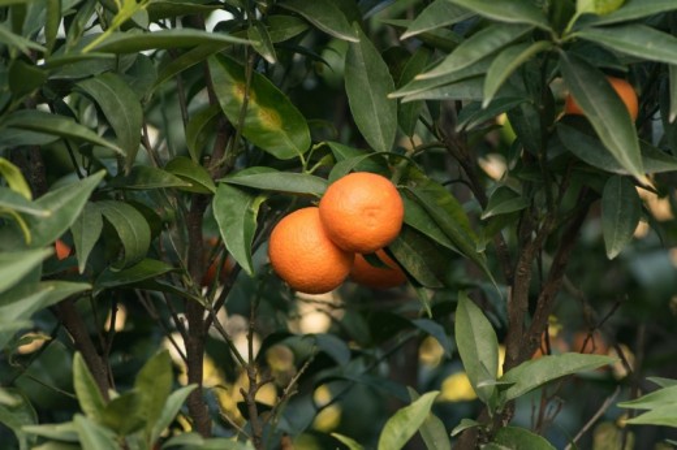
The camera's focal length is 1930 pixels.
Operator: Calculate the distance from the green leaf seen at (163, 40) to the orange fruit seen at (307, 254). Measure in metres.
Robot: roughly 0.20 m
Operator: I'm wondering how far the sunlit leaf seen at (370, 94) is from the point at (197, 181). Measure in metres.
Robot: roughly 0.14 m
Operator: Looking at this photo, what's the depth of the orange fruit seen at (307, 254) in metres?
Robot: roughly 1.35 m
Operator: Looking at this photo, what's the depth of the green leaf seen at (163, 40) in metres?
Robot: roughly 1.24 m
Operator: Estimate how far from the lens the sunlit leaf seen at (370, 94) is. Measure in metres.
Robot: roughly 1.41 m
Operator: How far is the point at (604, 116) to the point at (267, 185) in metres?
Robot: roughly 0.25 m
